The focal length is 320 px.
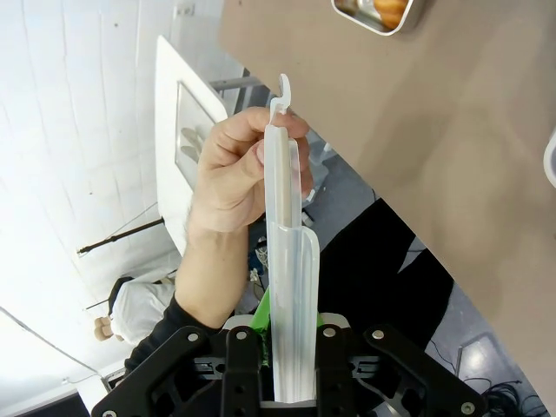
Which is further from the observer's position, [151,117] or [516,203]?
[151,117]

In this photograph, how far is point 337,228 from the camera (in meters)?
2.099

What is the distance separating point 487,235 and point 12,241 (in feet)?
9.037

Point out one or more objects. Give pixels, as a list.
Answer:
- clear lid (287, 260)

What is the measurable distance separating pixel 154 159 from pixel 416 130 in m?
2.249

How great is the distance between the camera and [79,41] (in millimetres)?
1264

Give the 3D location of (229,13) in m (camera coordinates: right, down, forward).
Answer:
(-0.115, -0.480, 0.658)

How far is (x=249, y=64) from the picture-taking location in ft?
2.209

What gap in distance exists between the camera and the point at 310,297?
0.108 meters

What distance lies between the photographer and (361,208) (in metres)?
1.865

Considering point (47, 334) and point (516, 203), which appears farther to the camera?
point (47, 334)

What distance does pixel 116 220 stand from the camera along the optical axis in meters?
2.510

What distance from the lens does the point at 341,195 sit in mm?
1968

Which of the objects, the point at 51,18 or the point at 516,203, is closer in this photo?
the point at 516,203

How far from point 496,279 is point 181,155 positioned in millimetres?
1163

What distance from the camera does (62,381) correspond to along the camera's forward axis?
409.2 cm

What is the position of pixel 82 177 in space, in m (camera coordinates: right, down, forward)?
(-1.395, -0.235, 1.950)

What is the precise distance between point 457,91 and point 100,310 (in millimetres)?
4083
